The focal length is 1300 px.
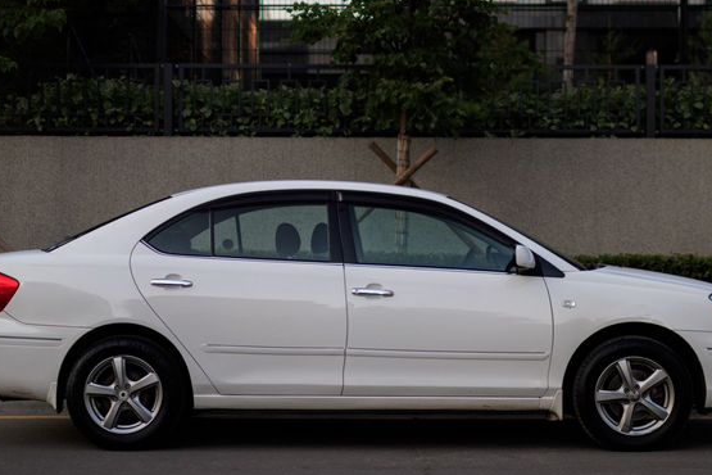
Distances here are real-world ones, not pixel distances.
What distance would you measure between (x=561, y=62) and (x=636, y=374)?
15.8m

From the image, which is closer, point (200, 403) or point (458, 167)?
point (200, 403)

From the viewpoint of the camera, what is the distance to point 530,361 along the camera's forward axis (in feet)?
25.7

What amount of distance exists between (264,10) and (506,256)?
1158 cm

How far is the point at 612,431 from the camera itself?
791 centimetres

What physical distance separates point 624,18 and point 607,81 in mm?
9203

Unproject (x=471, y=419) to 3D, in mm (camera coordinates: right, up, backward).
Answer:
(831, -1306, -9373)

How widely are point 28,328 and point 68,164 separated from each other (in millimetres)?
7160

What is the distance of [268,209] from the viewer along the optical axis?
26.9ft

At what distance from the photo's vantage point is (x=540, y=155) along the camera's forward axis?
14.8m

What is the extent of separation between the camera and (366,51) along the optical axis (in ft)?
44.6

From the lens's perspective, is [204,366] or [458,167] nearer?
[204,366]

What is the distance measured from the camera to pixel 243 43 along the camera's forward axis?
63.1ft

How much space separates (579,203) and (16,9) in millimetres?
6471

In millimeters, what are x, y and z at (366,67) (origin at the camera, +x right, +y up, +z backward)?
(110, 1823, -13990)

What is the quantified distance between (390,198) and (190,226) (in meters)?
1.27

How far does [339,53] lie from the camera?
44.0ft

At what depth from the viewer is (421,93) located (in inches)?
513

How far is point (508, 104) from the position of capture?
48.8 feet

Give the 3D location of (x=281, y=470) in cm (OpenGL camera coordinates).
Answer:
(-43, -133, -745)

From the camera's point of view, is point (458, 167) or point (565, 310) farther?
point (458, 167)
